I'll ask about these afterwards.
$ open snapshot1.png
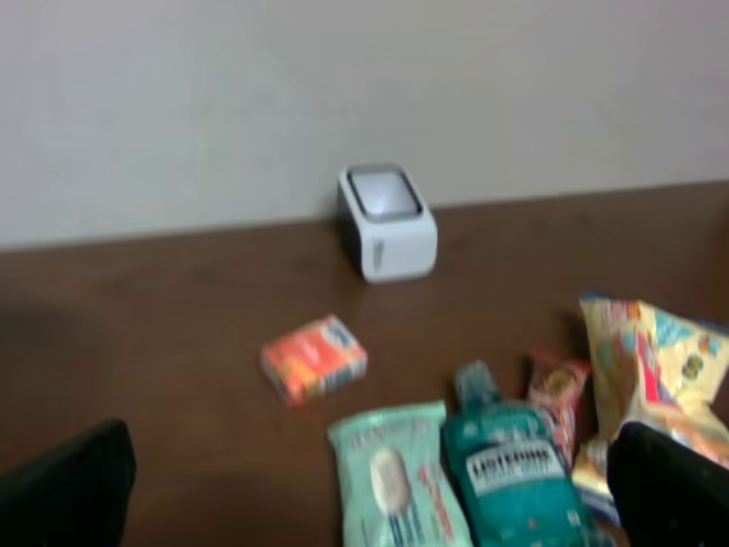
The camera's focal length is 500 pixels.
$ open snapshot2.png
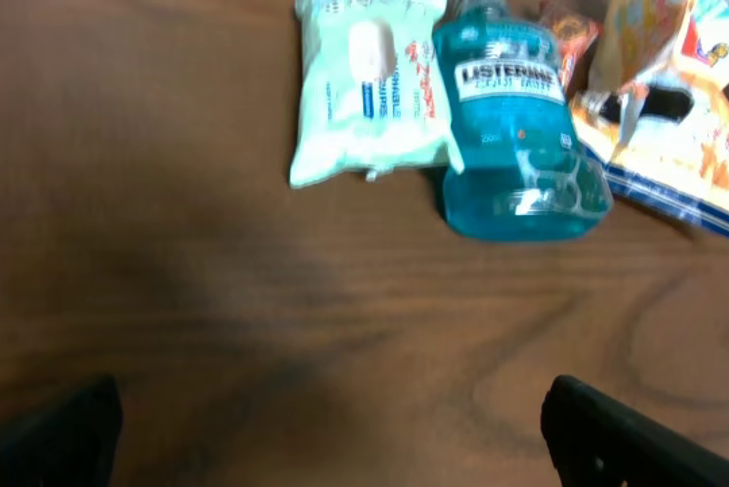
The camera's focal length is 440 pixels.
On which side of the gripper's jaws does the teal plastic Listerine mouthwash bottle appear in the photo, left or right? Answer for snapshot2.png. right
